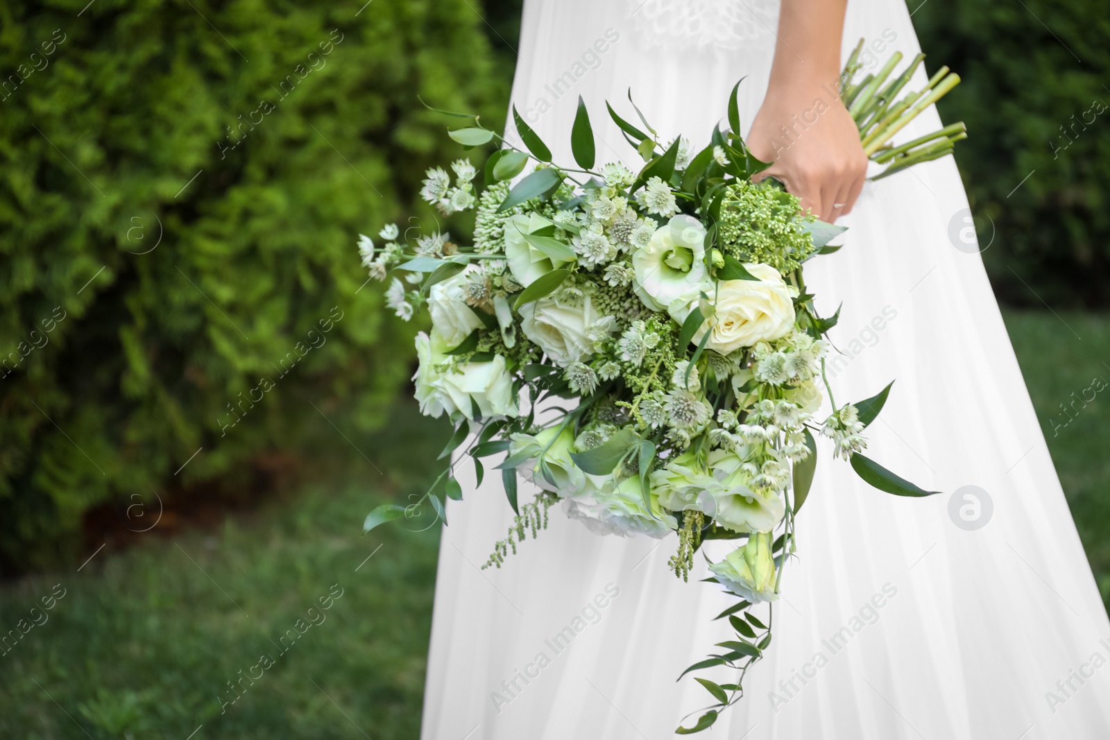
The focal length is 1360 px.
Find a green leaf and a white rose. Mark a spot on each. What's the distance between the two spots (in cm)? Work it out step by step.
Green leaf: pixel (885, 478), depth ~ 84.3 cm
White rose: pixel (744, 311), depth ~ 81.8 cm
Difference in the image plane ~ 13.7 cm
Depth difference = 84.3 - 81.8 = 2.5 cm
Distance = sqrt(difference in the image plane**2 + depth difference**2) = sqrt(13.7**2 + 2.5**2) = 13.9 cm
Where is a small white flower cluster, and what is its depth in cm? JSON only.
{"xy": [788, 358], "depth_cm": 81.3}
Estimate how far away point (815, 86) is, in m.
0.962
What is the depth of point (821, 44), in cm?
96.1
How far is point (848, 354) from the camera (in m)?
1.057
